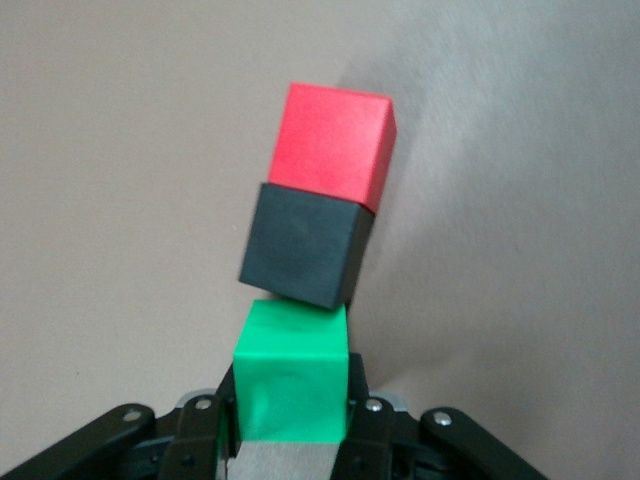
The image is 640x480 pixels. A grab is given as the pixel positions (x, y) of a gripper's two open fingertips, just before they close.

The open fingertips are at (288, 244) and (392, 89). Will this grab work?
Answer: No

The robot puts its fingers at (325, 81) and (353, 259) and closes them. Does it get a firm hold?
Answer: No

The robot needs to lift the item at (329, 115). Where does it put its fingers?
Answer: [[264, 168], [405, 229]]

